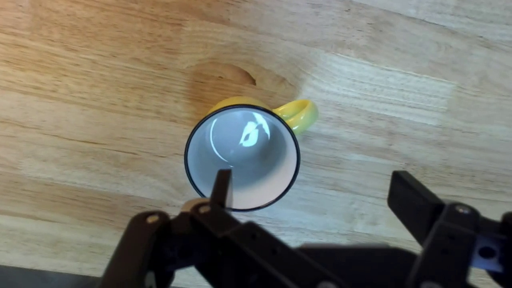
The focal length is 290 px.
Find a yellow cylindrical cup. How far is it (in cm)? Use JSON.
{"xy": [242, 148], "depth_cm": 31.8}
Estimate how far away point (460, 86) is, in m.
0.33
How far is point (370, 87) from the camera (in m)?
0.32
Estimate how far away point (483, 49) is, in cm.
31.6
